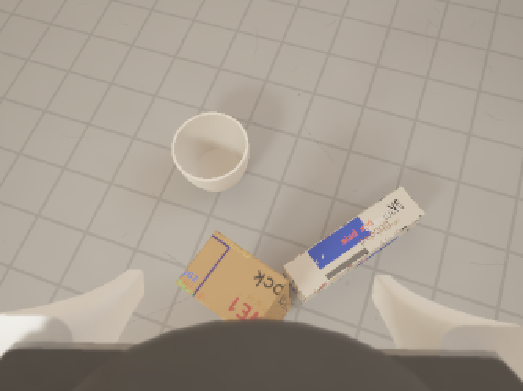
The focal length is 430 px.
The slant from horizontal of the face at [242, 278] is 0°.
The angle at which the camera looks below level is 68°.
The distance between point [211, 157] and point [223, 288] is 7 inches.
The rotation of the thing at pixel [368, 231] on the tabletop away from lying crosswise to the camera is 34°.
